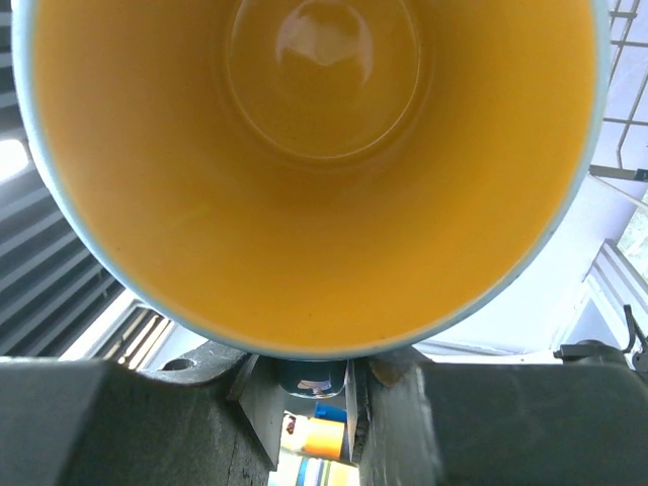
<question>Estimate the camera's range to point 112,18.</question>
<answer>It's 0.073 metres away.</answer>
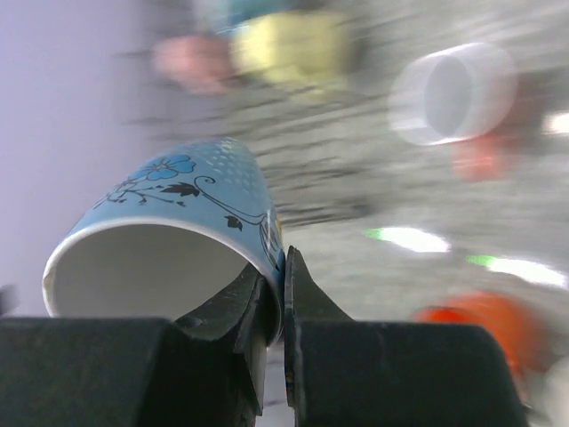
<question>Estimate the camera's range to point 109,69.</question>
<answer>It's 0.681 metres away.</answer>
